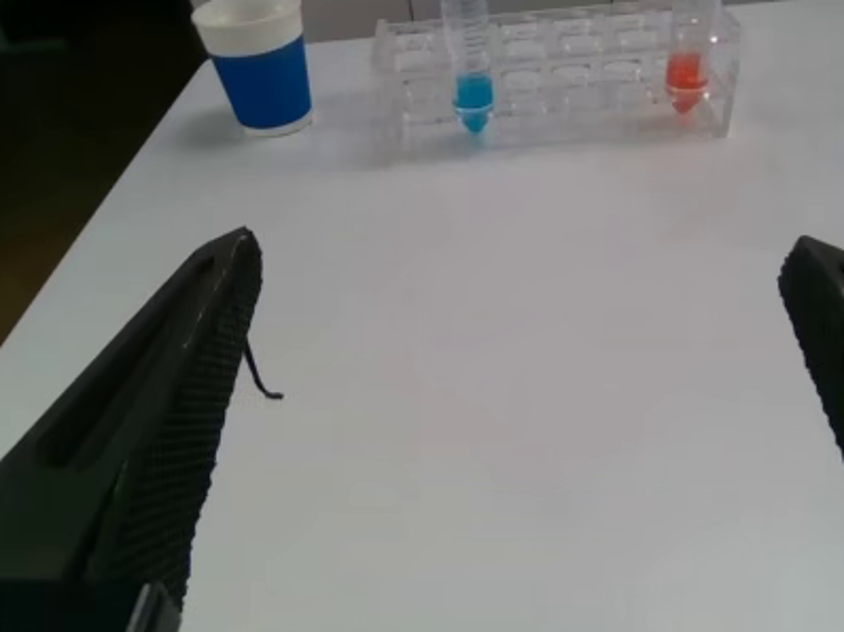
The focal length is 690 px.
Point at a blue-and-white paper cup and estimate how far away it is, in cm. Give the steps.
Pixel: (249, 24)
Endpoints: (218, 67), (304, 58)
Apparent size = √((304 - 218)² + (67 - 58)²) = 86 px
Physical size ≈ 6.2 cm
Depth = focal length × physical size / apparent size = 690 × 6.2 / 86 = 49.7 cm
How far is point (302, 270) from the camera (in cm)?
39.8
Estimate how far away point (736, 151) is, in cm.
45.3
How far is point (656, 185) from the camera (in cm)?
43.1
